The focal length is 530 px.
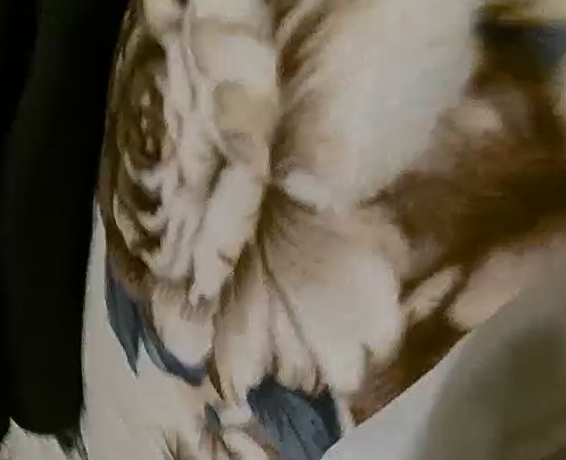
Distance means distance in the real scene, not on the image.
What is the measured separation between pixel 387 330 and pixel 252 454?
9.3 centimetres

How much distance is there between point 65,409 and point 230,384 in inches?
9.06

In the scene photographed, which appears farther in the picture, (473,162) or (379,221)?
(379,221)

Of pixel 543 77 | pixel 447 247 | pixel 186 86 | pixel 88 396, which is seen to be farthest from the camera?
pixel 88 396

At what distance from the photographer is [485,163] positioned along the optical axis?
0.12m

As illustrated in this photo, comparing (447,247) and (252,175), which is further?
(252,175)

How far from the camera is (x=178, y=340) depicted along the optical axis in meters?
0.23

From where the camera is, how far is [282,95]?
6.34 inches

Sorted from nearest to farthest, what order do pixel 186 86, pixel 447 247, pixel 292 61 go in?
pixel 447 247 < pixel 292 61 < pixel 186 86

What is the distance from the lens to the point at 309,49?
151 millimetres

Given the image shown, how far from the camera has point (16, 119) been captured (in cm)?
24.4

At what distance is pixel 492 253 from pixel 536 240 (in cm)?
1.2

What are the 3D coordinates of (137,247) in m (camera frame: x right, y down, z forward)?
(-0.067, 0.006, 0.243)

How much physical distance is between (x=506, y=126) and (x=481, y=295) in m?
0.04

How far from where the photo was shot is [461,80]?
4.68 inches

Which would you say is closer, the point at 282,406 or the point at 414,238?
the point at 414,238

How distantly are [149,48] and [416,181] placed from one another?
0.14m

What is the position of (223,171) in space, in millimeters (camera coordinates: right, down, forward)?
(-21, -21, 187)

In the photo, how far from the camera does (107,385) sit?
0.31 meters

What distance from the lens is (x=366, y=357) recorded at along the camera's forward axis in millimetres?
150

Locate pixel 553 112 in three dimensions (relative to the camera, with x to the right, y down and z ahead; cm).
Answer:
(5.6, -2.9, 10.4)

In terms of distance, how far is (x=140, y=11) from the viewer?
0.705 ft

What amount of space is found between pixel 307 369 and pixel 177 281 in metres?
0.08
